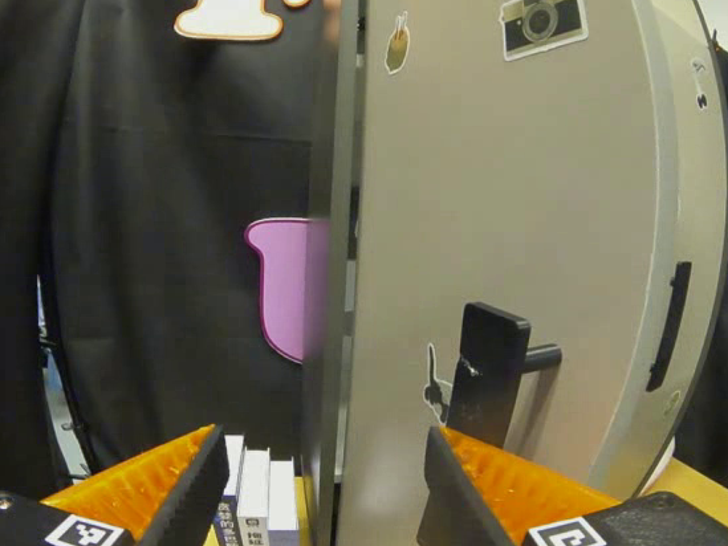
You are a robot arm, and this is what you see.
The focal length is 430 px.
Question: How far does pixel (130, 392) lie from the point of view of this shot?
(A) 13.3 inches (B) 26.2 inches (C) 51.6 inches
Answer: (B) 26.2 inches

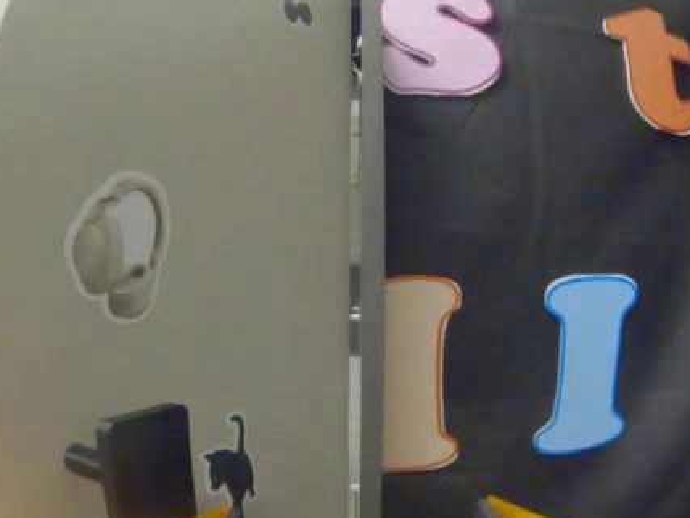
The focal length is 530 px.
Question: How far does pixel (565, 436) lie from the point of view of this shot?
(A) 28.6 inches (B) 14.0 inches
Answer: (A) 28.6 inches

